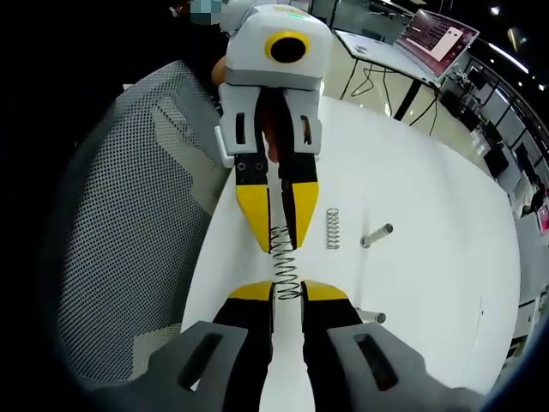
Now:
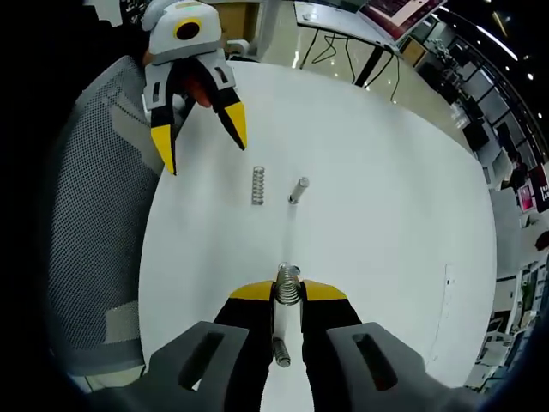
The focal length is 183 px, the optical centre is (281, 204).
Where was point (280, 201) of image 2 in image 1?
[354, 245]
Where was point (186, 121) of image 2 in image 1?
hidden
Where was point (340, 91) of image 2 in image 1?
[392, 129]
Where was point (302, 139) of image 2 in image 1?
[368, 180]
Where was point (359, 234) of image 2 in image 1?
[419, 276]
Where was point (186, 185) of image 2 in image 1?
hidden
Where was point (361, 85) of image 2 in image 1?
[400, 119]
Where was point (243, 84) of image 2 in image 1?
hidden
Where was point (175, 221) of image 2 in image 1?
[239, 261]
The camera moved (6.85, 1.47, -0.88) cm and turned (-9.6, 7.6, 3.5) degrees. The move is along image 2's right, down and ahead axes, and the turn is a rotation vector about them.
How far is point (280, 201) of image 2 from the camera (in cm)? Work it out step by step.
Same point in image 1: (354, 245)
Lens distortion: too large to triangulate
Depth ≈ 24.8 cm
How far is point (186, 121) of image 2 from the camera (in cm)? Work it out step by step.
Same point in image 1: hidden, so can't triangulate
Depth ≈ 27.0 cm
